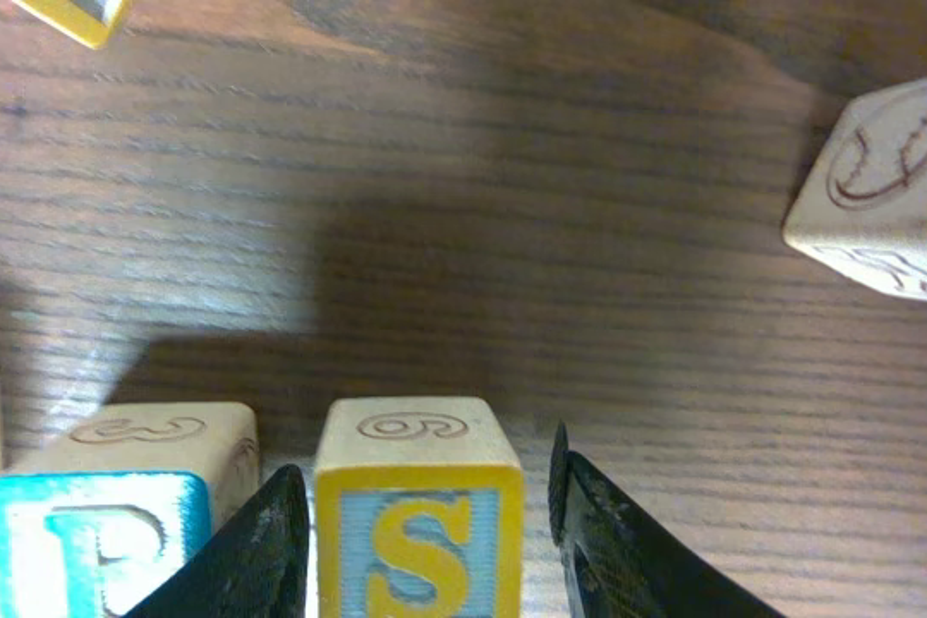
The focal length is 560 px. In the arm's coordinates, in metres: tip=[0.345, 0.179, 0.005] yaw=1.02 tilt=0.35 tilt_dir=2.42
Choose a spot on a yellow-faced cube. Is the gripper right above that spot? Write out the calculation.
Yellow-faced cube: pixel (418, 474)
Where the gripper would land: (417, 510)
Offset right in the picture ≈ -0.001 m
Offset up in the picture ≈ 0.013 m
Picture right, in the arm's axes = (cos(yaw), sin(yaw)) = (cos(1.02), sin(1.02)) = (0.523, 0.852)
Picture up, in the arm's axes = (-sin(yaw), cos(yaw)) = (-0.852, 0.523)
Move = offset right · picture right + offset up · picture up = -0.001 · (0.523, 0.852) + 0.013 · (-0.852, 0.523) = (-0.012, 0.006) m
Goal = tip + move = (0.345, 0.179) + (-0.012, 0.006) = (0.333, 0.185) m
Length of the move = √((-0.012)² + 0.006²) = 0.013 m
Lined up (within 0.02 m)? 0.013 < 0.02, so yes
